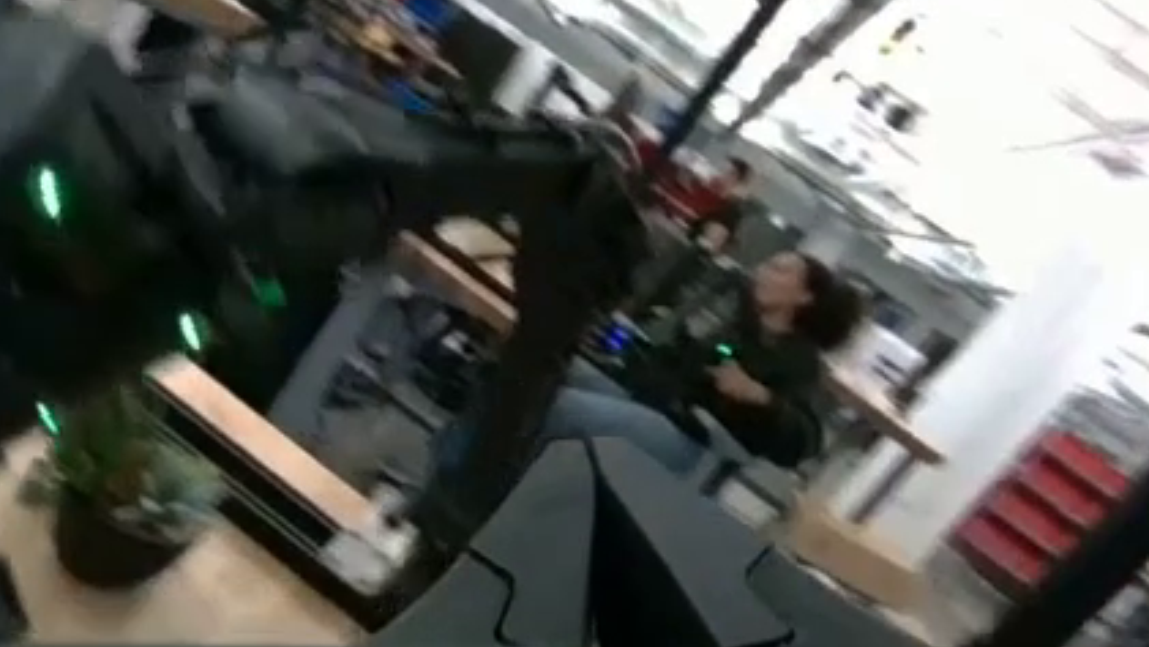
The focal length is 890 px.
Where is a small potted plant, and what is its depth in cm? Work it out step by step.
Pixel: (137, 484)
Edge pixels: (56, 547), (168, 435)
Size in pixels = sqrt((168 - 56)^2 + (547 - 435)^2) = 158 px
Physical size ≈ 10.5 cm
Distance = focal length * physical size / size in pixels = 890 * 10.5 / 158 = 59.1 cm
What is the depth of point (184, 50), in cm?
200.2
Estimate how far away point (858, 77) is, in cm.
509.4
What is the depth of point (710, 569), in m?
0.070
